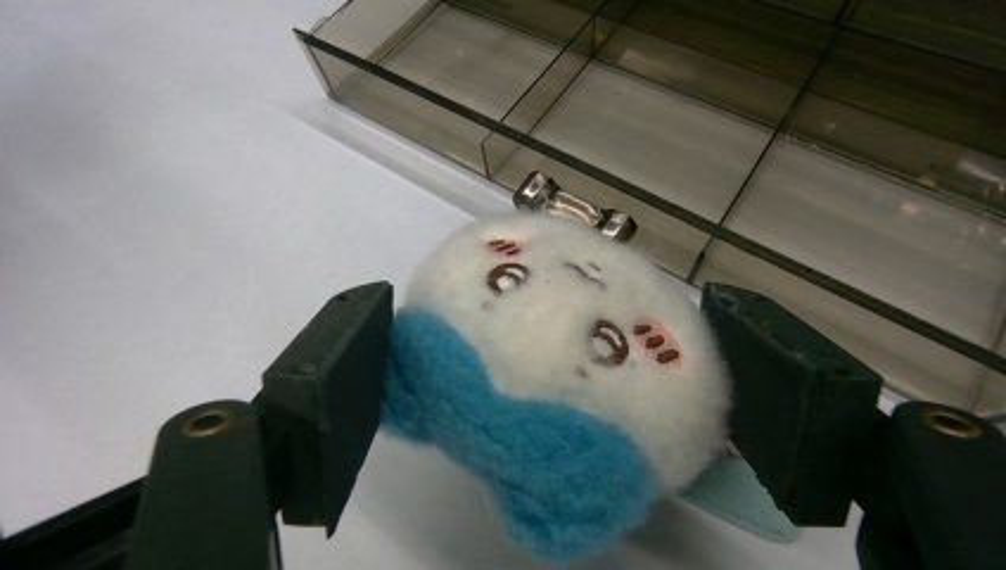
1. The small white plush toy: how wide in metres? Digits only.
0.051
